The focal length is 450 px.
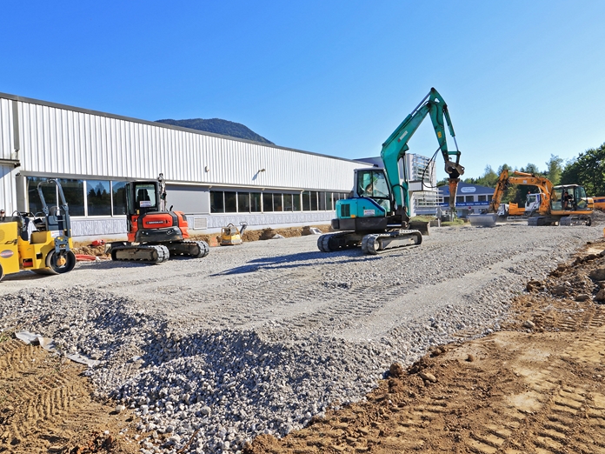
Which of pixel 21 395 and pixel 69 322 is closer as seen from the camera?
pixel 21 395

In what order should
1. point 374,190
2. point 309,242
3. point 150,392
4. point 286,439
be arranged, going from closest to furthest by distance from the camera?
point 286,439 < point 150,392 < point 374,190 < point 309,242

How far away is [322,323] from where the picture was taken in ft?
20.5

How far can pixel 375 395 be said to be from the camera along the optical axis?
431 cm

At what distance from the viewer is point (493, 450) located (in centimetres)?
328

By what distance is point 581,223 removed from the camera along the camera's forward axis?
28241 mm

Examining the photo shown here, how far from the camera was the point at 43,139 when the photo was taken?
16591mm

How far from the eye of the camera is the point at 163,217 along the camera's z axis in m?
14.2

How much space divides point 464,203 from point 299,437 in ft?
236

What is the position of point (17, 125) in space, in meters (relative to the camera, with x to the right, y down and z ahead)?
(-10.19, -3.63, 15.78)

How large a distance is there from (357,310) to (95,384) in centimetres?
382

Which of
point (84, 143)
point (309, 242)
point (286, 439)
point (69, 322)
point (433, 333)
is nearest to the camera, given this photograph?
point (286, 439)

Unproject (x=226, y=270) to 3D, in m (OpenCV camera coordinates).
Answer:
(-2.00, 1.16, 11.73)

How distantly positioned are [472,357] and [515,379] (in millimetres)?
734

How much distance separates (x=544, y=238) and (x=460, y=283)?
35.7 feet

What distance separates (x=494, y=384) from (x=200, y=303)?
5.01 metres

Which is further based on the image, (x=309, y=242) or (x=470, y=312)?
(x=309, y=242)

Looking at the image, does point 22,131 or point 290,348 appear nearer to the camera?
point 290,348

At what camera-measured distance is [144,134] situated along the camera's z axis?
807 inches

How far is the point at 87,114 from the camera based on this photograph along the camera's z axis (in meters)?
18.2

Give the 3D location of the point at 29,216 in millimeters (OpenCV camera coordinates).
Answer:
(-6992, -257, 11334)

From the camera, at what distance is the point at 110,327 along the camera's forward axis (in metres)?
6.97

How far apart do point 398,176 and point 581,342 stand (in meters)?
9.61
